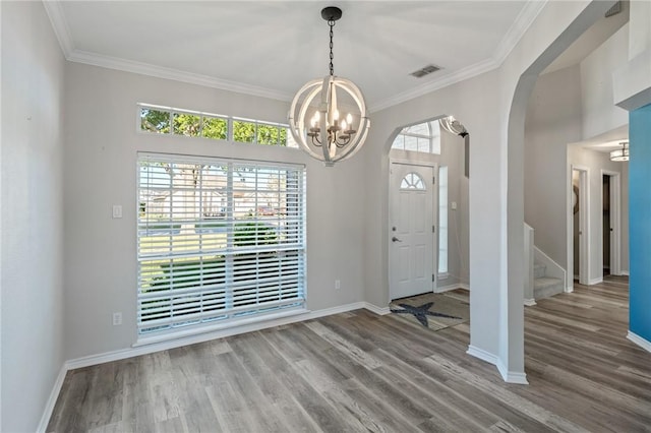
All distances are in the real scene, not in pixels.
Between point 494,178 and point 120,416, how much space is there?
357 cm

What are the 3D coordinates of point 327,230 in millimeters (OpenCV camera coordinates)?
(21, 186, 4230)

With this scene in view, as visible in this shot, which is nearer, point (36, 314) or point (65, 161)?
point (36, 314)

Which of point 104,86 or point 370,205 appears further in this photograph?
point 370,205

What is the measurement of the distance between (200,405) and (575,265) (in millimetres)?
7015

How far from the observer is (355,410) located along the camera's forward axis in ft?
7.39

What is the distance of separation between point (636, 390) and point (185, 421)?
342 cm

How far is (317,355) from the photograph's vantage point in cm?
310

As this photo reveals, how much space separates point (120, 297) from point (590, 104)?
7.18 meters

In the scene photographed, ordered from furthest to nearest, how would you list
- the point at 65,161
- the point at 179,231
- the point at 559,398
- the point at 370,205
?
the point at 370,205
the point at 179,231
the point at 65,161
the point at 559,398

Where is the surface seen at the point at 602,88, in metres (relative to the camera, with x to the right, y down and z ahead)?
(4.32, -1.99, 4.88)

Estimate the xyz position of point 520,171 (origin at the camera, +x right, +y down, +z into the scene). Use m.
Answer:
(1.68, -0.39, 2.70)

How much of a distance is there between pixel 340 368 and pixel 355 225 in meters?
2.10

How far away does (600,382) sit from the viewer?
8.44 feet

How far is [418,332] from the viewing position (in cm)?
363

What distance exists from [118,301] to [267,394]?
173cm

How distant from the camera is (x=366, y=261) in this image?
179 inches

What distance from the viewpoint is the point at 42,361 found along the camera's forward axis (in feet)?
6.78

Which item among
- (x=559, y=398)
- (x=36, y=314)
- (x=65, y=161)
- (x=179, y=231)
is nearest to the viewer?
(x=36, y=314)

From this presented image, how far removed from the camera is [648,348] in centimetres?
319

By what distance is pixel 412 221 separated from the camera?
5051 mm

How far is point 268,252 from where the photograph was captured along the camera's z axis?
12.7 feet

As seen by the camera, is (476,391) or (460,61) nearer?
(476,391)
